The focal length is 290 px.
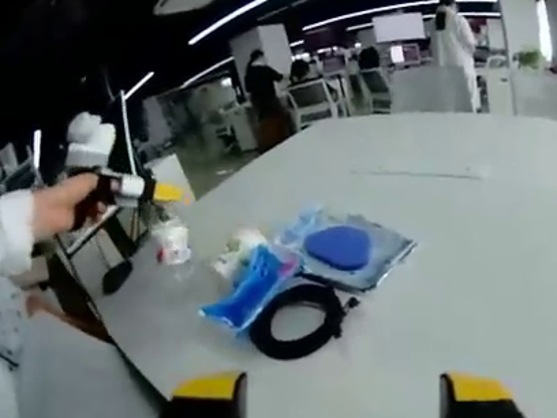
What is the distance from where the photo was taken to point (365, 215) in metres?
0.471

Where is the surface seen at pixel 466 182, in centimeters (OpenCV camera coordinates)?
(34.9, -6.2, 45.7)

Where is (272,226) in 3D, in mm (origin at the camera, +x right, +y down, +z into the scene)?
(-12, 32, 546)

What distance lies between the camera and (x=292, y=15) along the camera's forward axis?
495.5cm

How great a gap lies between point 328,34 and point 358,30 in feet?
6.472

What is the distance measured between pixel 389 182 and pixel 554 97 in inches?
53.41

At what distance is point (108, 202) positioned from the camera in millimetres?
353

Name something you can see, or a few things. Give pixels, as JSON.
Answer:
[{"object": "black cable coil", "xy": [296, 317]}]

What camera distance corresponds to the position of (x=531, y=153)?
0.478m

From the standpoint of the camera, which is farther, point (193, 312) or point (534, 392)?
point (193, 312)

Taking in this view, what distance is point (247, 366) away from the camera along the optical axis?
11.13 inches

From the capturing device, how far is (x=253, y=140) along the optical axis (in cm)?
427.5

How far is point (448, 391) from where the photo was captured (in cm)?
7.2

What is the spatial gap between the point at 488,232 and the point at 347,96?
146.91 inches

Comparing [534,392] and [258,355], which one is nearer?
[534,392]

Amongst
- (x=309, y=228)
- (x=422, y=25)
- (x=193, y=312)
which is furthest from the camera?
(x=422, y=25)

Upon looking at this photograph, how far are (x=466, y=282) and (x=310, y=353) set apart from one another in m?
0.198

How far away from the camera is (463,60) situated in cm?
191.8
